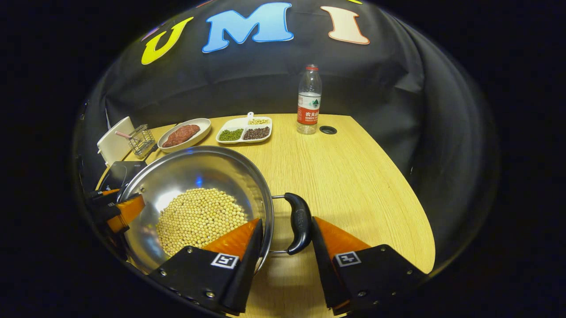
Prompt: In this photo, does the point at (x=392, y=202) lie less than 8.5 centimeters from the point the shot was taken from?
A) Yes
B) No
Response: B)

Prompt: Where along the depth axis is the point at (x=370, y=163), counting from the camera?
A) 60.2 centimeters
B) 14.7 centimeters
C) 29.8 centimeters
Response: C)

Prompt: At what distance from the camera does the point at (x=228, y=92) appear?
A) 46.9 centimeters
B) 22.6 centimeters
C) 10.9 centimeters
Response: A)

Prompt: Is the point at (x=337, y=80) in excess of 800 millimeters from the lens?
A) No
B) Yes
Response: A)

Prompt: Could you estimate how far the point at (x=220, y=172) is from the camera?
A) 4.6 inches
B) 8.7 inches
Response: B)

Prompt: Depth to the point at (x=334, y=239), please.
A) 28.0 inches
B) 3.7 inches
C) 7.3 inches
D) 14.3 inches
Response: B)

